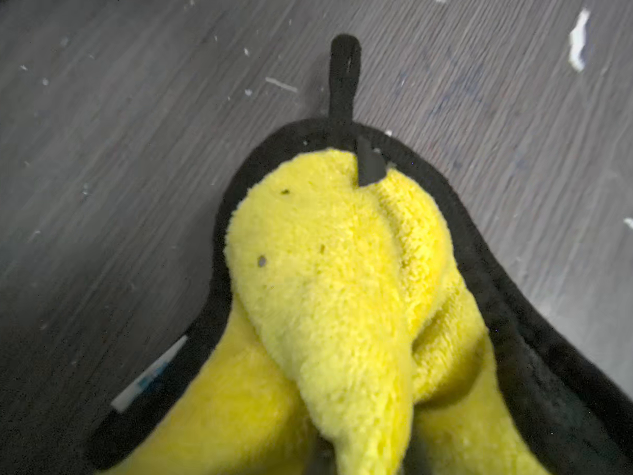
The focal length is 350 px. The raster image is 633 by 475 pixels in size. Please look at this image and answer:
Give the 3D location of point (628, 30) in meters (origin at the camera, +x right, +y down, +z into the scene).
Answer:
(0.160, -0.099, 0.156)

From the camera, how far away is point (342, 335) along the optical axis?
7.1cm

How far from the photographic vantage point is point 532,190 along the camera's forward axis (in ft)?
0.48

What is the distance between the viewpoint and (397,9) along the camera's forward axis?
17.3 centimetres

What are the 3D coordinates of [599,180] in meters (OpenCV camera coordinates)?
(0.128, -0.024, 0.142)

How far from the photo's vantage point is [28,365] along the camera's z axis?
154mm

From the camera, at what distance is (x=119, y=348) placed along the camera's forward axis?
15.1 cm

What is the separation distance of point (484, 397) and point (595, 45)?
17.8 centimetres

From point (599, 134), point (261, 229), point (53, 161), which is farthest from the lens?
point (53, 161)

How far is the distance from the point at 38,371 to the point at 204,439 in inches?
4.07

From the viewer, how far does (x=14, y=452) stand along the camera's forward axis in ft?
0.48

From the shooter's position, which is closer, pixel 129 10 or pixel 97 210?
pixel 97 210

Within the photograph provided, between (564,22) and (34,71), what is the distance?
0.26 metres

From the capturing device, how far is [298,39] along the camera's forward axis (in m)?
0.17

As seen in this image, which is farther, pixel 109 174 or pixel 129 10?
pixel 129 10

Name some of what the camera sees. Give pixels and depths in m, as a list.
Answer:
- cloth (338, 279): 0.078 m

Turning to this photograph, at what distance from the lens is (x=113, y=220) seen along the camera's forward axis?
163 mm

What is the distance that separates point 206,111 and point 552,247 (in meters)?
0.17
